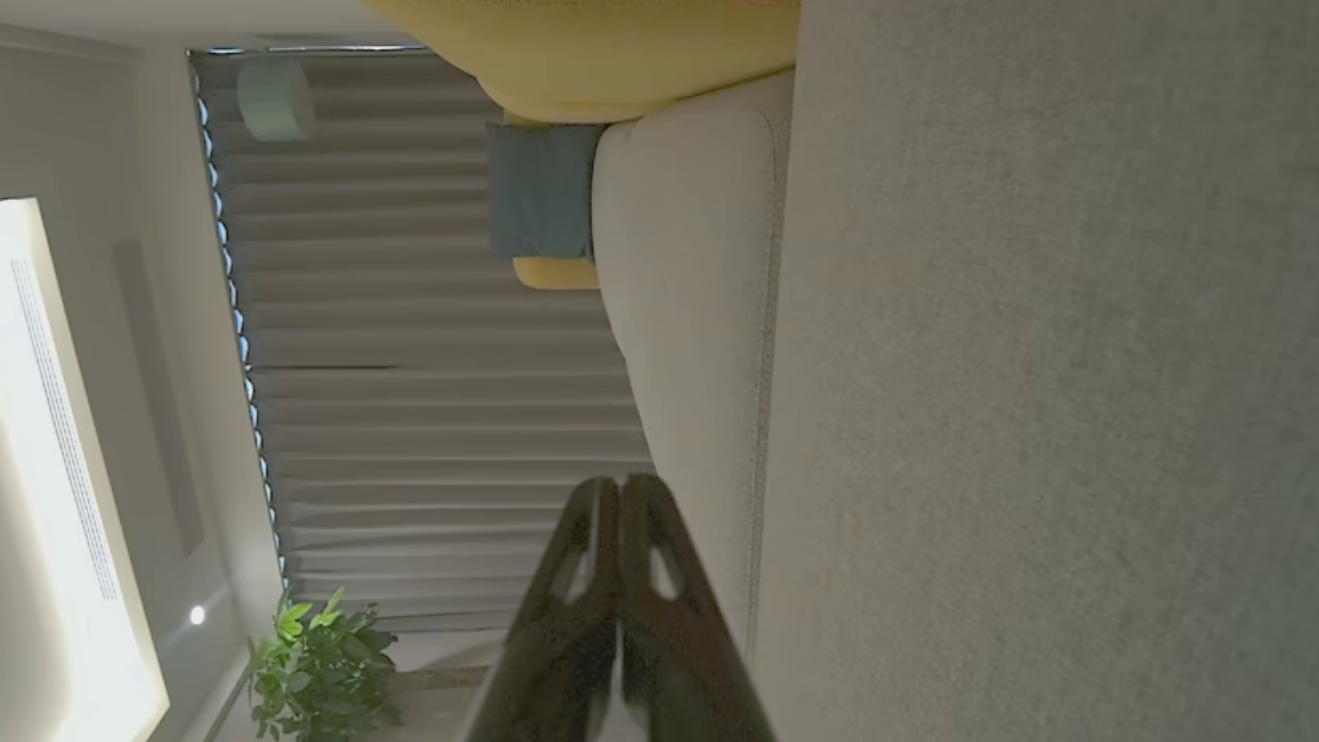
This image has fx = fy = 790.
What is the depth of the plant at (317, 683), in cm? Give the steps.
Real span ≈ 74.0 cm
Opposite edges: (258, 734), (379, 630)
Apparent span = sqrt((379 - 258)^2 + (734 - 630)^2) = 160 px
Depth = focal length * real span / apparent span = 790 * 74.0 / 160 = 365.4 cm
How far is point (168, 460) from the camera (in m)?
3.817
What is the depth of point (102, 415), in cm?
326.9
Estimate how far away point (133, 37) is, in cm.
290.9
